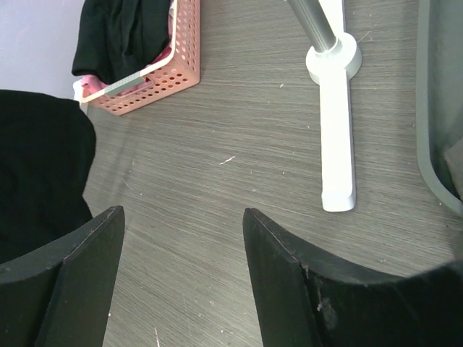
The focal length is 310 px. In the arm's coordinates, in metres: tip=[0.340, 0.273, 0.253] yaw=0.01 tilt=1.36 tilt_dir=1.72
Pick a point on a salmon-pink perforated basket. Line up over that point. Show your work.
Salmon-pink perforated basket: at (171, 75)
Going straight down, the gripper lands at: (315, 274)
Error right in the image ≈ -0.146 m
Error up in the image ≈ 0.302 m
Image right, in the arm's axes = (cos(yaw), sin(yaw)) = (cos(0.01), sin(0.01)) = (1.000, 0.010)
Image up, in the arm's axes = (-sin(yaw), cos(yaw)) = (-0.010, 1.000)
Move = error right * image right + error up * image up = -0.146 * (1.000, 0.010) + 0.302 * (-0.010, 1.000) = (-0.149, 0.301) m
Goal = tip + move = (0.340, 0.273) + (-0.149, 0.301) = (0.191, 0.574) m
Length of the move = sqrt((-0.149)^2 + 0.301^2) = 0.336 m
Lined up before the move (within 0.02 m)? 0.336 >= 0.02, so no
